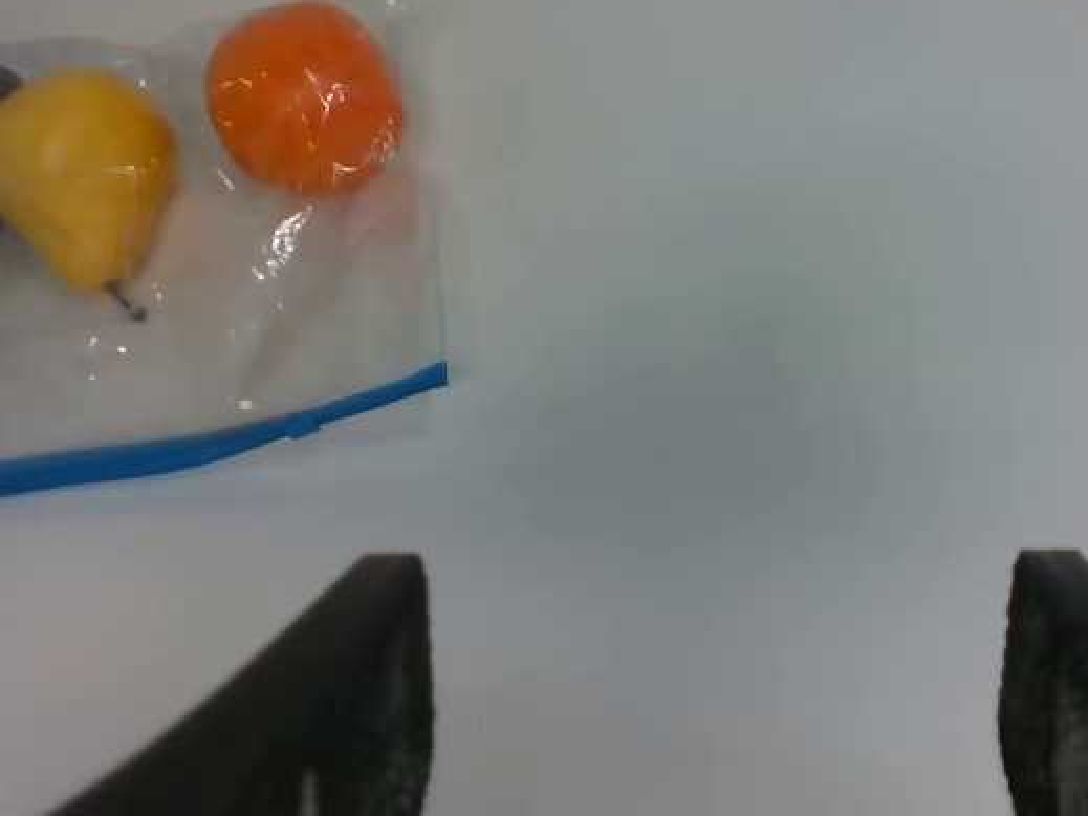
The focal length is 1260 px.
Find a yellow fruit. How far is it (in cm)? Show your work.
Position in the image: (86, 143)
Opposite edges: (88, 72), (88, 288)
Size in pixels = 288 - 72 = 216 px
Physical size ≈ 8.4 cm
Distance = focal length · physical size / size in pixels = 1260 · 8.4 / 216 = 49.0 cm
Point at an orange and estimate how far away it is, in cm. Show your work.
Position in the image: (305, 101)
Opposite edges: (261, 13), (349, 190)
Size in pixels = √((349 - 261)² + (190 - 13)²) = 198 px
Physical size ≈ 7.4 cm
Distance = focal length · physical size / size in pixels = 1260 · 7.4 / 198 = 47.1 cm
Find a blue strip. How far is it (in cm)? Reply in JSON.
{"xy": [30, 475], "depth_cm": 45.8}
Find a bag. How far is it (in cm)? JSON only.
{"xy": [221, 233], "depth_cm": 51.4}
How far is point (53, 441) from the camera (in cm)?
46.9
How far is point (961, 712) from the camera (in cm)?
36.8
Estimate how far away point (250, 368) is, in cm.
48.2
